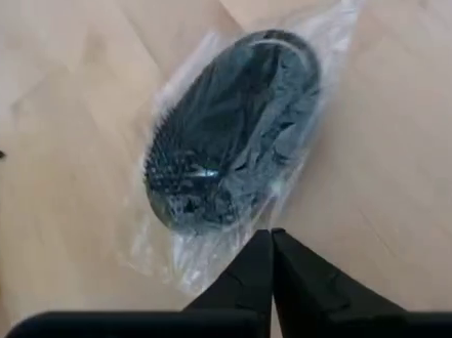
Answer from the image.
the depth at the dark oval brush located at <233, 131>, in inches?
Its depth is about 5.4 in.
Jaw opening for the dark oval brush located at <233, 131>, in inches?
Best guess: 2.2 in.
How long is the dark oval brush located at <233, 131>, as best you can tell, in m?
I'd guess 0.097 m.
